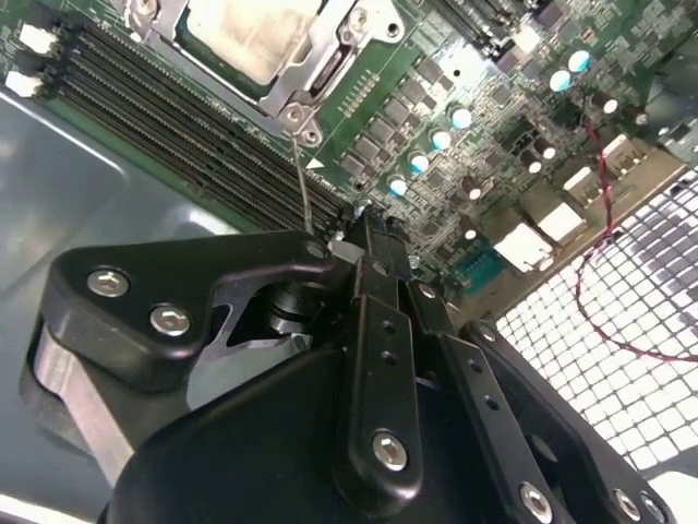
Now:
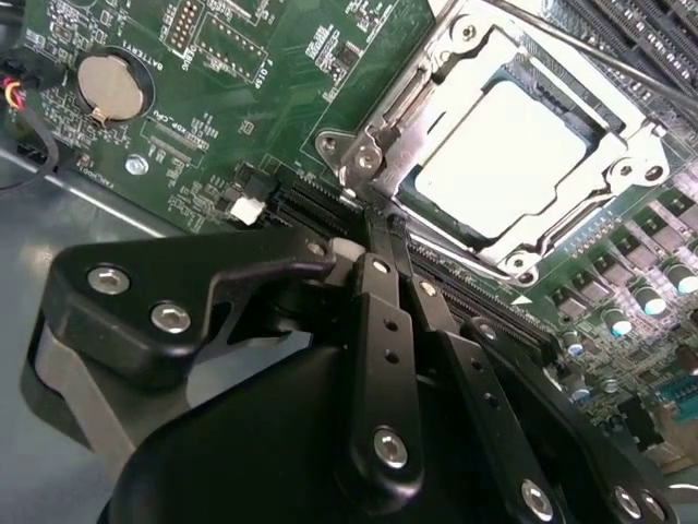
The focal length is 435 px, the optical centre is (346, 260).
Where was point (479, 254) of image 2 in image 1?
[260, 106]
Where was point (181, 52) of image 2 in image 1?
out of view
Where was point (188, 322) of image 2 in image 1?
on the gripper
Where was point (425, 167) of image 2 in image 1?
[192, 8]
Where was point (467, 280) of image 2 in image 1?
[261, 140]
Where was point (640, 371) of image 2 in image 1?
[436, 247]
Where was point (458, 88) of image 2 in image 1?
out of view
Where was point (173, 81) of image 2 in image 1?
out of view
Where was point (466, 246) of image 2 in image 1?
[246, 96]
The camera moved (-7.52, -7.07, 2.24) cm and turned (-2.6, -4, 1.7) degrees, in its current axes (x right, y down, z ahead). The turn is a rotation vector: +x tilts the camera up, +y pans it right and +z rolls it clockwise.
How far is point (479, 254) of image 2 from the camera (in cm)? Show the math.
Same point in image 1: (260, 106)
Lens distortion: small
Without the rotation = (260, 106) rotated by (2.6, 4, -1.7) degrees = (285, 88)
Disparity in x = 285 − 479 = -194 px
Pixels from centre = 285 − 346 = -61 px
Depth = (focal length × move right − pixels from centre × move ahead) / disparity = (435 × (-7.52) − (-61) × 2.24) / (-194) = (-3271.2 − (-136.64)) / (-194) = -3134.56 / (-194) = 16.2 cm
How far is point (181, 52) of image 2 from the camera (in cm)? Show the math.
Same point in image 1: out of view, so can't triangulate
Depth by eye ≈ 13.1 cm
